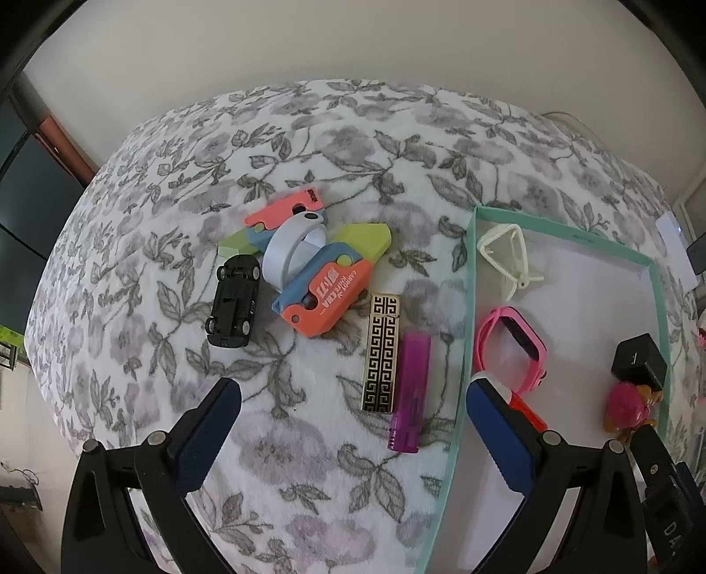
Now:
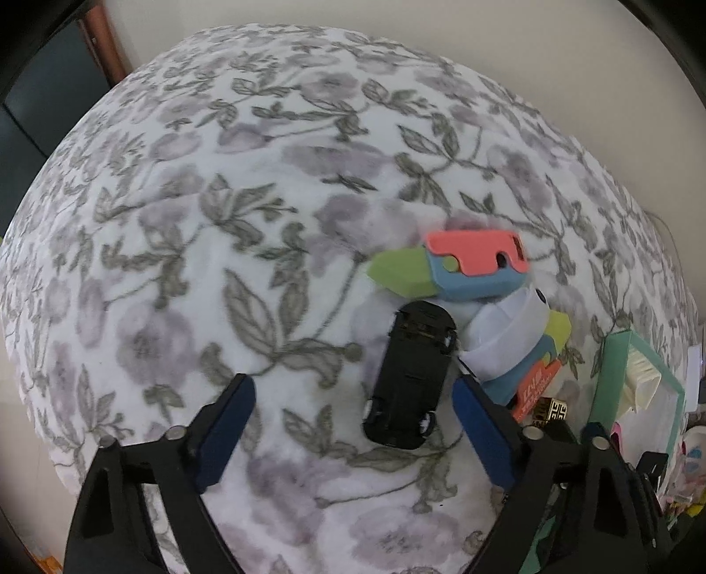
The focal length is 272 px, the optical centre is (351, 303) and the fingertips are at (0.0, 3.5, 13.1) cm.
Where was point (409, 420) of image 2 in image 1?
[228, 325]
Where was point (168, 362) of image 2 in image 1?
[134, 343]
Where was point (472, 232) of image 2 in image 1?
[277, 202]
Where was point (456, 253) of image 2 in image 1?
[262, 219]
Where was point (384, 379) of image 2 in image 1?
[215, 305]
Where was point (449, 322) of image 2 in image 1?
[254, 261]
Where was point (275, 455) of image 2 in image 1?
[183, 381]
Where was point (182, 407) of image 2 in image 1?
[141, 366]
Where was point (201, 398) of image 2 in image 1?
[149, 356]
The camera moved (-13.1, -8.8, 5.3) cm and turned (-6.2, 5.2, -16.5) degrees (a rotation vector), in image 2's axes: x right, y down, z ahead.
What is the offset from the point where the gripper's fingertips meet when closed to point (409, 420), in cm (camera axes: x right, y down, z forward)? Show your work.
In image 1: (228, 325)
Lens distortion: too large to triangulate
Estimated depth ≈ 12.0 cm
Right of the camera ≈ 2.8 cm
Down from the camera ≈ 5.6 cm
From the fingertips = (right, down, depth) - fingertips = (2.8, 5.6, 12.0) - (0.0, 3.5, 13.1) = (2.8, 2.1, -1.1) cm
Between the fingers? maybe
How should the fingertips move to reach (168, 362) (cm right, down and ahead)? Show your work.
In image 1: (134, 343)
Lens distortion: too large to triangulate
Estimated depth ≈ 14.2 cm
Right of the camera ≈ -11.8 cm
Down from the camera ≈ 3.8 cm
From the fingertips = (right, down, depth) - fingertips = (-11.8, 3.8, 14.2) - (0.0, 3.5, 13.1) = (-11.8, 0.3, 1.1) cm
Between the fingers? no
